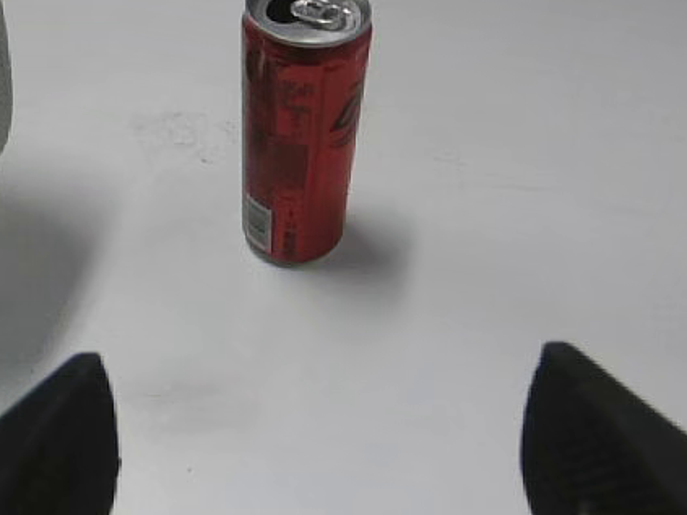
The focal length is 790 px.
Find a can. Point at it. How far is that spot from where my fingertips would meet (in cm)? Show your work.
Where the fingertips would meet: pixel (325, 412), depth ≈ 12.1 cm
Can: pixel (306, 18), depth ≈ 31.7 cm
Ahead = object depth - fingertip depth = 31.7 - 12.1 = 19.6 cm
Right of the fingertips ≈ -1.0 cm
Down from the fingertips ≈ -11.5 cm
Distance = sqrt(ahead^2 + right^2 + down^2) = sqrt(19.6^2 + (-1.0)^2 + (-11.5)^2) = 22.7 cm
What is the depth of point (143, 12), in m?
0.553
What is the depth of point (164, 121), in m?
0.478
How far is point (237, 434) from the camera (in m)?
0.343
